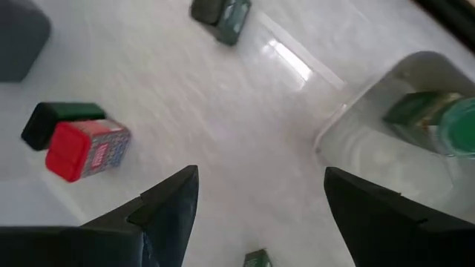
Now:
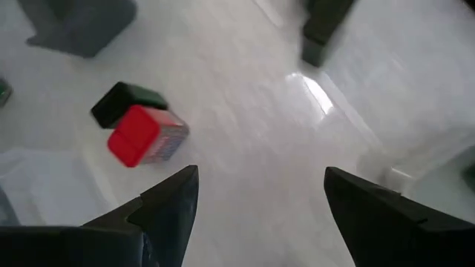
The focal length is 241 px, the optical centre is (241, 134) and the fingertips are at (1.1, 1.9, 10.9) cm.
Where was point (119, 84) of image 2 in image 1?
[40, 105]
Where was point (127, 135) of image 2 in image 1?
[60, 152]
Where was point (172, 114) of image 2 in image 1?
[110, 121]
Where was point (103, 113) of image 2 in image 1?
[32, 136]
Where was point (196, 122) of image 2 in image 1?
[135, 123]
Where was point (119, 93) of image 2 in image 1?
[41, 114]
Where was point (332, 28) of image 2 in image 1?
[221, 5]
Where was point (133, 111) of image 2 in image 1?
[60, 129]
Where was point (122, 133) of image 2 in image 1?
[55, 152]
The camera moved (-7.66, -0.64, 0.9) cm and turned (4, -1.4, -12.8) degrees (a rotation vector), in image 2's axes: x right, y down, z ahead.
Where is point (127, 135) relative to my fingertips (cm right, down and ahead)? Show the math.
Match in image 1: (60, 152)
Lens distortion: small
Without the rotation = (60, 152) rotated by (-4, 1.4, 12.8) degrees = (67, 129)
Disparity in x = 67 - 127 = -60 px
Pixels from centre = 67 - 241 = -174 px
Depth = (focal length * move right - pixels from centre * move ahead) / disparity = (241 * (-7.66) - (-174) * 0.9) / (-60) = (-1846.06 - (-156.6)) / (-60) = -1689.46 / (-60) = 28.2 cm
Right of the camera ≈ -13.5 cm
Down from the camera ≈ 0.0 cm
Offset = (right, down, depth) - fingertips = (-13.5, 0.0, 28.2) - (1.1, 1.9, 10.9) = (-14.6, -1.9, 17.3) cm
Would the fingertips close on that exact spot? no
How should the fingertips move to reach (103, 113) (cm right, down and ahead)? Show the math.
Match in image 1: (32, 136)
Lens distortion: small
Without the rotation = (32, 136) rotated by (-4, 1.4, 12.8) degrees = (46, 108)
Disparity in x = 46 - 103 = -57 px
Pixels from centre = 46 - 241 = -195 px
Depth = (focal length * move right - pixels from centre * move ahead) / disparity = (241 * (-7.66) - (-195) * 0.9) / (-57) = (-1846.06 - (-175.5)) / (-57) = -1670.56 / (-57) = 29.3 cm
Right of the camera ≈ -17.0 cm
Down from the camera ≈ -2.7 cm
Offset = (right, down, depth) - fingertips = (-17.0, -2.7, 29.3) - (1.1, 1.9, 10.9) = (-18.1, -4.6, 18.4) cm
Would the fingertips close on that exact spot? no
